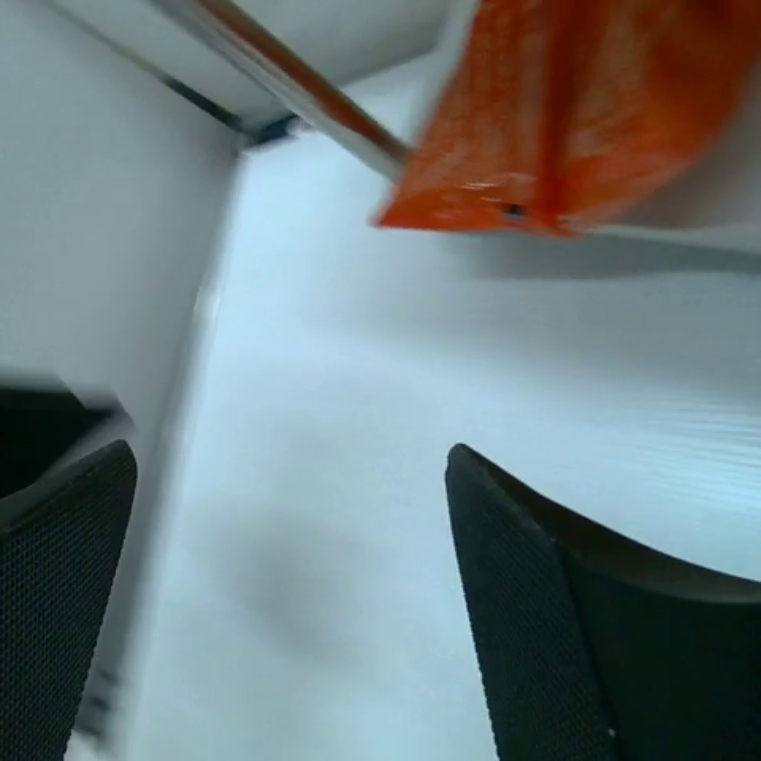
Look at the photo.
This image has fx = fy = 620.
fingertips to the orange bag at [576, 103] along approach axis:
8 in
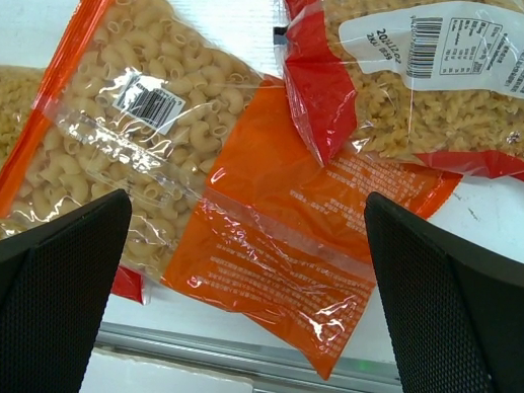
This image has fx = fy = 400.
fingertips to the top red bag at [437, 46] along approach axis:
4 in
